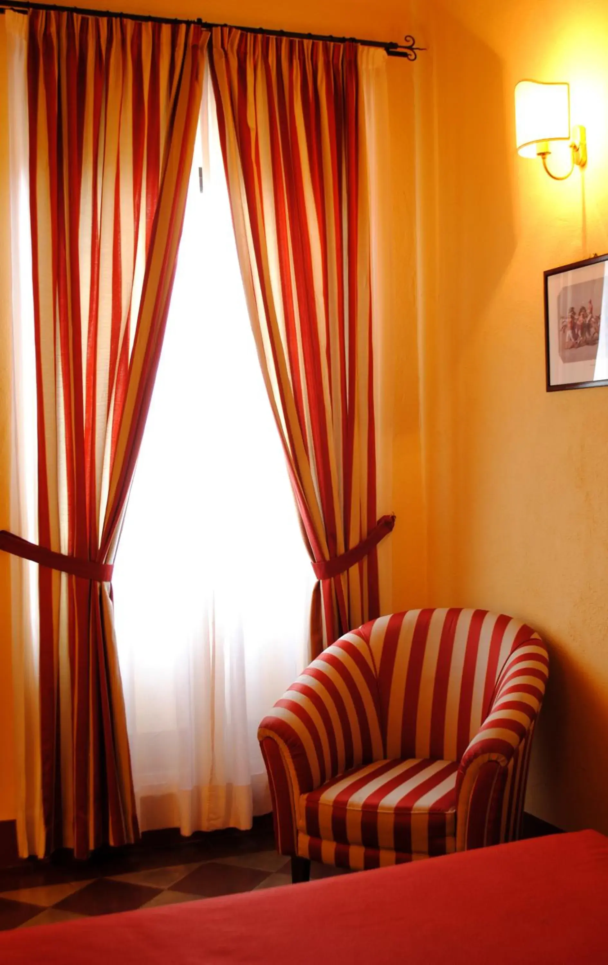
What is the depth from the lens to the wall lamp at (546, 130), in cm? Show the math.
Edge pixels: (551, 83), (551, 179)
Actual span across the line of sight ≈ 28.0 cm
Apparent span = 179 - 83 = 96 px
Focal length ≈ 930 px
Depth = focal length · actual span / apparent span = 930 · 28.0 / 96 = 271.2 cm
